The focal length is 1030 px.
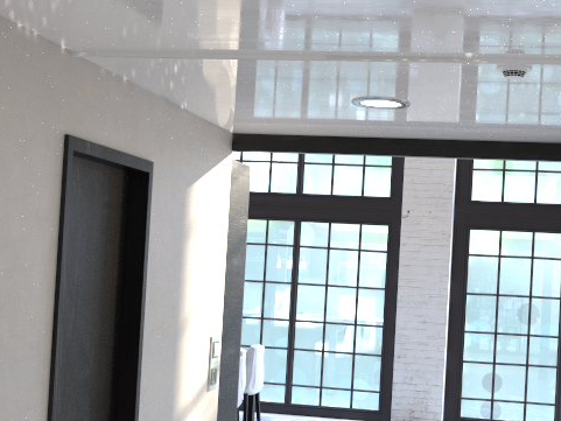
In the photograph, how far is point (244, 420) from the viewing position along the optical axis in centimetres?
914

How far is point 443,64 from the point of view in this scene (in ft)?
10.4

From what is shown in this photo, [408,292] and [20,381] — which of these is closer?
[20,381]

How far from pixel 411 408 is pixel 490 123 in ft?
23.9

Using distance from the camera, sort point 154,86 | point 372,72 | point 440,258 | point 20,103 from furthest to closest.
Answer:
point 440,258 → point 154,86 → point 372,72 → point 20,103

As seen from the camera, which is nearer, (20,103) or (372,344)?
(20,103)

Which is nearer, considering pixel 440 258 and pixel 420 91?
pixel 420 91

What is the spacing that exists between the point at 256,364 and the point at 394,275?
2792 millimetres

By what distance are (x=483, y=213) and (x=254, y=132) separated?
671 cm

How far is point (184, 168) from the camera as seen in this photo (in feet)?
14.6

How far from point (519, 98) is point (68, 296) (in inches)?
67.7

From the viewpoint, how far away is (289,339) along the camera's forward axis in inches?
462

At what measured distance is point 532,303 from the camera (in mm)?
11166

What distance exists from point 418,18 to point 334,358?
365 inches

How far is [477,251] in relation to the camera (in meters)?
11.3

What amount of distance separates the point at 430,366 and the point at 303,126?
684 cm

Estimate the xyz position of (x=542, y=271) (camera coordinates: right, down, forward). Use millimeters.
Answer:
(2871, 662, 11157)

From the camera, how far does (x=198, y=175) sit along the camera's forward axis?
4635 mm

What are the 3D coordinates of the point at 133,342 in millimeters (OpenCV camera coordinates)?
(-561, 505, 3980)

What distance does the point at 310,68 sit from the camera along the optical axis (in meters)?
3.37

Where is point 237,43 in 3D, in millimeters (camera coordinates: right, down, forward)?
(-125, -490, 3076)

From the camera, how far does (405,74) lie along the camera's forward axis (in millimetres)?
3361

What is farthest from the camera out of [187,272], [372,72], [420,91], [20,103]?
[187,272]
